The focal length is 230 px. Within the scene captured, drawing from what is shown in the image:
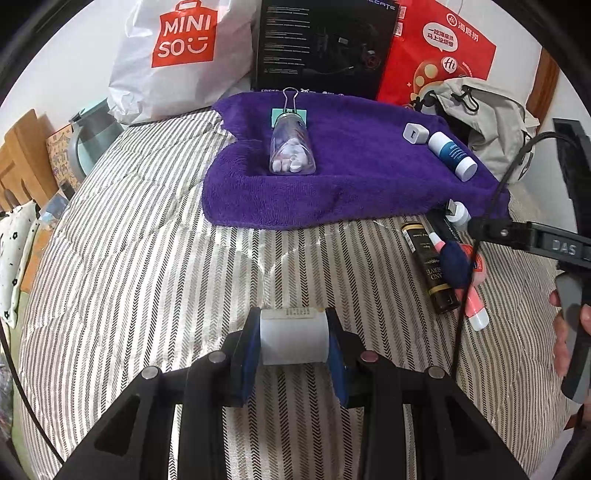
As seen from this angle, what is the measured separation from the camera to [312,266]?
5.89 inches

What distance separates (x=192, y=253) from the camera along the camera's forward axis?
147 millimetres

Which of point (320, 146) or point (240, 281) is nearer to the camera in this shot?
point (240, 281)

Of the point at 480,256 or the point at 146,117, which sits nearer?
the point at 480,256

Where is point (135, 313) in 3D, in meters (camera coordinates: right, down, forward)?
(-0.103, 0.038, 0.119)

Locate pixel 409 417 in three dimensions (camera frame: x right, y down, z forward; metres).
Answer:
(0.075, 0.103, 0.104)

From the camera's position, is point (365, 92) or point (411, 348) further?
point (365, 92)

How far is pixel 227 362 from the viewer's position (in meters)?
0.073

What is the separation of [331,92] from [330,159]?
20.5 cm

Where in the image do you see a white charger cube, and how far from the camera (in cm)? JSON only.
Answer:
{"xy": [414, 134], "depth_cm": 25.7}

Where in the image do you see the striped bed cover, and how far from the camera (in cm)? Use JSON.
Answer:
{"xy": [148, 259], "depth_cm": 14.1}

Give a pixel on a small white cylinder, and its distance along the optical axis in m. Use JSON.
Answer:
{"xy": [294, 338], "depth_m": 0.097}

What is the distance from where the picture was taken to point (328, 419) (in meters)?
0.097

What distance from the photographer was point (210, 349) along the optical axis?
0.114 meters

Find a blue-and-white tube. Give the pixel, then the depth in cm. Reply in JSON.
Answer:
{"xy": [453, 156], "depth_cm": 22.8}

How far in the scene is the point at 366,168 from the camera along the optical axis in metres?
0.212

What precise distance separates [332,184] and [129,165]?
0.774ft

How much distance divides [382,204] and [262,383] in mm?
147

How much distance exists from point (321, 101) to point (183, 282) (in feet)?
0.949

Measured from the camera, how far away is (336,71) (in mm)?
273

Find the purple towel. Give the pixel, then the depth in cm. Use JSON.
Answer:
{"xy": [332, 185], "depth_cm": 14.3}

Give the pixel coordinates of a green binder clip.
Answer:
(276, 116)

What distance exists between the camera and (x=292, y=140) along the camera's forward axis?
17.4cm
